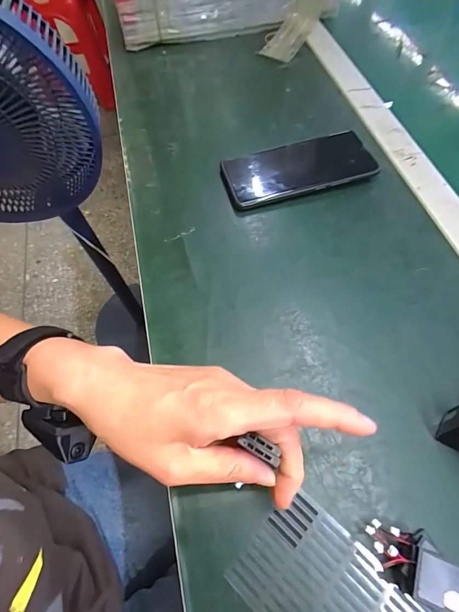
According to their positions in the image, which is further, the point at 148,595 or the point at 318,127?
the point at 318,127

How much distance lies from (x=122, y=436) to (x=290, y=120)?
41.2 cm

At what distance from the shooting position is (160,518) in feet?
1.243

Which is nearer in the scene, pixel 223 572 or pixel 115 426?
pixel 115 426

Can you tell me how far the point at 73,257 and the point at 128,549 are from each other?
3.409ft

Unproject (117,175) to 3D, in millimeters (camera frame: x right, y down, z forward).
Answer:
(-470, -546, 1404)

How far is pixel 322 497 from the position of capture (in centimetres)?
22.9

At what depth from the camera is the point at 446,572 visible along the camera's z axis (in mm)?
186

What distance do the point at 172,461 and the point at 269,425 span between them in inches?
2.26

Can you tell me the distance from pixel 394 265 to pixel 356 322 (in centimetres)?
7.5

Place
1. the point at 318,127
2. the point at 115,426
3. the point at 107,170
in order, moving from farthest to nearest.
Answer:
the point at 107,170, the point at 318,127, the point at 115,426

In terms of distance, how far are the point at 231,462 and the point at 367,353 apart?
150 mm

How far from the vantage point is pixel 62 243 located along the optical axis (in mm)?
1215

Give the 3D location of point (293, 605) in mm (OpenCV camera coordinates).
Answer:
(39, 182, 203)

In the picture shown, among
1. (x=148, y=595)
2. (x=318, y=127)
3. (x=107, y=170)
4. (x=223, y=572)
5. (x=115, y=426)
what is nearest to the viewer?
(x=115, y=426)

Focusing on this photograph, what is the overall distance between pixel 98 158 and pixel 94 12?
1159mm

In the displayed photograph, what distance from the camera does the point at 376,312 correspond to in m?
0.295

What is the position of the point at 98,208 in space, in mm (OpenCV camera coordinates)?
(-502, -374, 1285)

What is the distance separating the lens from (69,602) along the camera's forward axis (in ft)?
0.980

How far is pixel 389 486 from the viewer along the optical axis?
0.232 meters

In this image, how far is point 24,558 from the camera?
0.236 m

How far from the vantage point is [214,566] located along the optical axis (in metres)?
0.212
